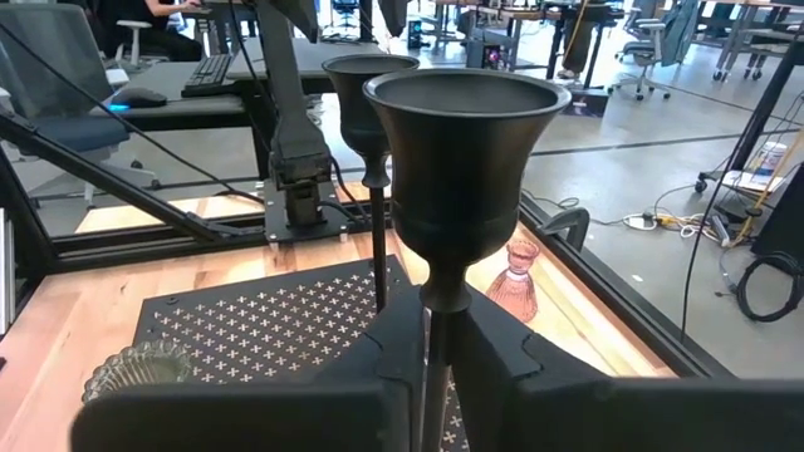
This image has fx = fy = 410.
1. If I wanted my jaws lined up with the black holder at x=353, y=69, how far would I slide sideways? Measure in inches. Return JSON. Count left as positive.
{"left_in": 1.0}
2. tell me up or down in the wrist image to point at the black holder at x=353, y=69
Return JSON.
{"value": "up"}
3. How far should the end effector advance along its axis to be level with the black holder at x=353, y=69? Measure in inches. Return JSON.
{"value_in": 1.9}
